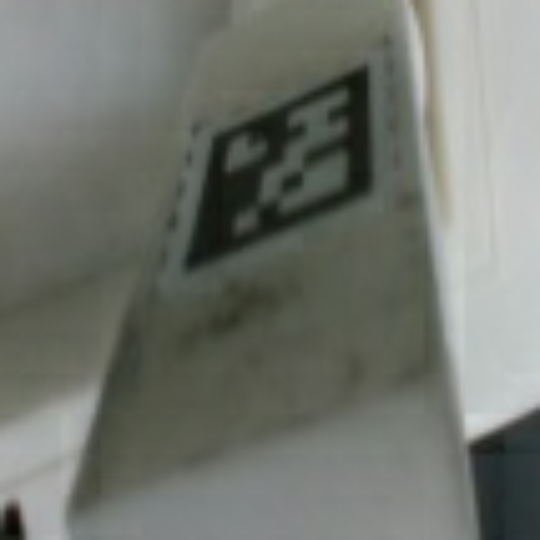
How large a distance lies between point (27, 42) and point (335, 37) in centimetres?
7.3

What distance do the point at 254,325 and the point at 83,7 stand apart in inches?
3.63

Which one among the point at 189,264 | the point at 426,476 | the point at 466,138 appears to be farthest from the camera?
the point at 466,138

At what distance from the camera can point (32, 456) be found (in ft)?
0.486

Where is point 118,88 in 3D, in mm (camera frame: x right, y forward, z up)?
(-29, 155, 20)

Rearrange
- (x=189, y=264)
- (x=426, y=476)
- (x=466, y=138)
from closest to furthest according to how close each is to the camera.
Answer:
(x=426, y=476) < (x=189, y=264) < (x=466, y=138)

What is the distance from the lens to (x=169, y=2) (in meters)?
0.152

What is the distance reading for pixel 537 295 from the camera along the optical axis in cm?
14.8

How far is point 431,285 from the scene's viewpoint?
66 mm

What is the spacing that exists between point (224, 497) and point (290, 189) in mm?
26

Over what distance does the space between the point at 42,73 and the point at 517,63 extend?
88mm

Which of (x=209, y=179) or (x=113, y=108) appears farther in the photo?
(x=113, y=108)

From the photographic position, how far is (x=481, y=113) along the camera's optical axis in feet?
0.448

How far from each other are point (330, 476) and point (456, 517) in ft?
0.033

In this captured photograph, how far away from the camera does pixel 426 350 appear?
0.199ft

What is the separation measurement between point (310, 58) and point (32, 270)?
3.23 inches

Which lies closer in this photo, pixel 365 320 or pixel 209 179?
pixel 365 320

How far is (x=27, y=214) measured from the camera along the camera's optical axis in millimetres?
161

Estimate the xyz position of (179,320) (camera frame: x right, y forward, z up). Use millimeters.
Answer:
(-9, 76, -3)

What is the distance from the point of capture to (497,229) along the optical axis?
143 millimetres

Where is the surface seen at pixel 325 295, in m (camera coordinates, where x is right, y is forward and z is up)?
(0.005, 0.070, -0.001)

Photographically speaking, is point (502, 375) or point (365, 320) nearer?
point (365, 320)

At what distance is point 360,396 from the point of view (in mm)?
60
